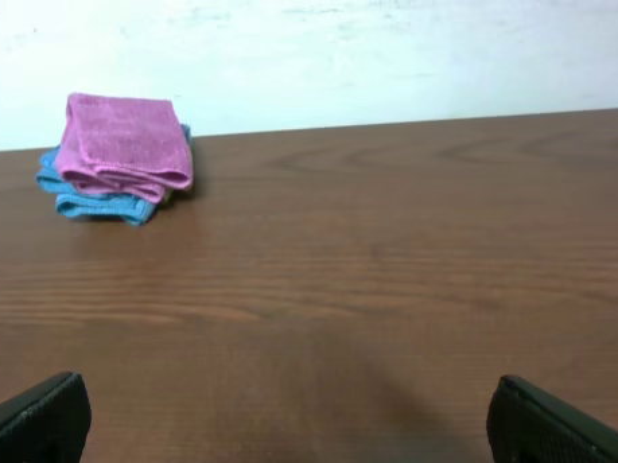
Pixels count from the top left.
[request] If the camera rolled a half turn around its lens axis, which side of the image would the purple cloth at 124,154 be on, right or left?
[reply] right
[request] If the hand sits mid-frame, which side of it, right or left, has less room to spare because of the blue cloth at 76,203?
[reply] left
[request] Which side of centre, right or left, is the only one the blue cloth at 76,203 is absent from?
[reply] right
